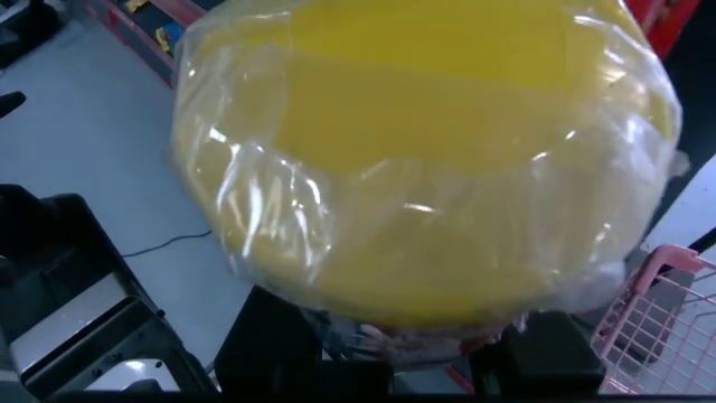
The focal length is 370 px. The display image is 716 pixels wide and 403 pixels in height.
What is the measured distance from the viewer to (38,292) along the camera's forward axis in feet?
1.493

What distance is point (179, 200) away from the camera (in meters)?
1.502

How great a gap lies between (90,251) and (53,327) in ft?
0.352

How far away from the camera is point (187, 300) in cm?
128.8

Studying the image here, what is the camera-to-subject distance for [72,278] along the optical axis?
1.535 feet

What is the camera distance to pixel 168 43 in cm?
118.9

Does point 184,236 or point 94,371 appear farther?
point 184,236

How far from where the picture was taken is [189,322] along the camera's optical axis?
1.247 m

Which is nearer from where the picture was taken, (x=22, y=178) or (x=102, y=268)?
(x=102, y=268)

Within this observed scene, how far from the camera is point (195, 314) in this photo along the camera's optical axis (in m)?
1.257

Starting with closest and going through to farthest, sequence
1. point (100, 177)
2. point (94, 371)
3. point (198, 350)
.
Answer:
point (94, 371) < point (198, 350) < point (100, 177)

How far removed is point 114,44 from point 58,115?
0.543 meters

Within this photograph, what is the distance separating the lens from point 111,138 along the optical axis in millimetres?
1778

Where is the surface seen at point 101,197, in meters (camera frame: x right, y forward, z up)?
(-1.110, 1.609, 0.015)

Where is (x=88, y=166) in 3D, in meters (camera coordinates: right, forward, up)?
(-1.245, 1.720, 0.163)

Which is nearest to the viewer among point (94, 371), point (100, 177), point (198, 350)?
point (94, 371)

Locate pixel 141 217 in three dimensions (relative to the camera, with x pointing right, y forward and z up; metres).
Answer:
(-0.873, 1.507, -0.069)

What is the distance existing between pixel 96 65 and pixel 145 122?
0.719 meters

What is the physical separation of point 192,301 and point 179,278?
0.114 meters

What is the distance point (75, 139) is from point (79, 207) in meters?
1.661

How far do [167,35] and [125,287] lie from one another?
1014 mm

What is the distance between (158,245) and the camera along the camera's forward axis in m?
1.424

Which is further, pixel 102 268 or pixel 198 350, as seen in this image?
pixel 198 350
